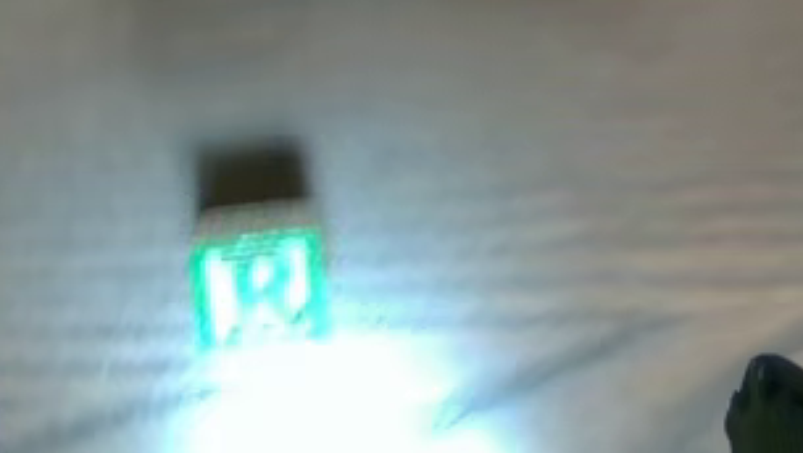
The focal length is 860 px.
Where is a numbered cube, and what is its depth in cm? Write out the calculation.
Pixel: (256, 256)
Opposite edges: (193, 280), (324, 268)
Span in pixels = sqrt((324 - 193)**2 + (280 - 268)**2) = 132 px
Real span ~ 3.0 cm
Depth = focal length * real span / span in pixels = 860 * 3.0 / 132 = 19.5 cm
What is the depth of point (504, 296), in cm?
23.1
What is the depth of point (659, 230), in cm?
23.4
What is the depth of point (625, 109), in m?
0.230
